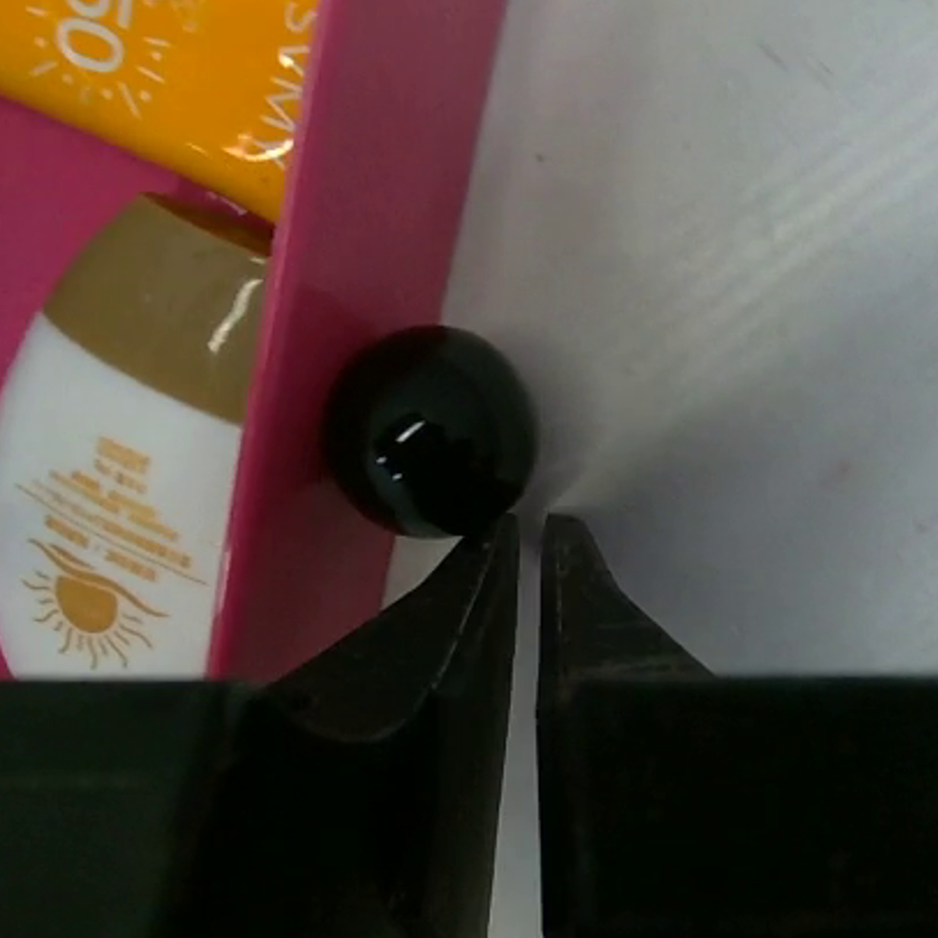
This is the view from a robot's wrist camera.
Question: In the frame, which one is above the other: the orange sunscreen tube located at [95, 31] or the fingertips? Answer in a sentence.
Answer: In the frame, the orange sunscreen tube located at [95, 31] is above the fingertips.

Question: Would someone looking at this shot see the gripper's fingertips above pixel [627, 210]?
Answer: No.

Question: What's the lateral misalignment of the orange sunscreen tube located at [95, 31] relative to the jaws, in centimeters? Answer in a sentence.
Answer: The TCP must translate sideways to align with the orange sunscreen tube located at [95, 31], by 6.5 cm to the left.

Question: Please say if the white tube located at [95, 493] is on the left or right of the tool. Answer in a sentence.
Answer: The white tube located at [95, 493] is positioned to the gripper's left.

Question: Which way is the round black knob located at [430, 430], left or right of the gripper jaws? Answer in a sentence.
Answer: Horizontally, the round black knob located at [430, 430] is offset from the gripper to the left.

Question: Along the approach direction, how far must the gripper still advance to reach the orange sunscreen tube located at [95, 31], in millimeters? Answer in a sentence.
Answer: The approach depth from the fingertips to the orange sunscreen tube located at [95, 31] is about 50 mm.

